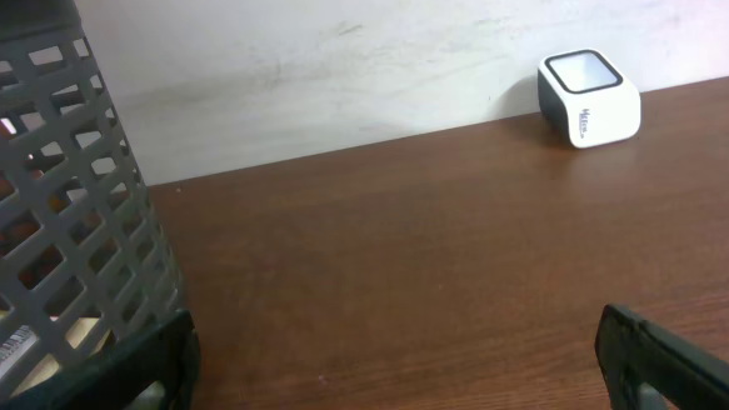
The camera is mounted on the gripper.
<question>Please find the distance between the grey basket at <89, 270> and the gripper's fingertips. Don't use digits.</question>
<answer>Twenty-seven centimetres.</answer>
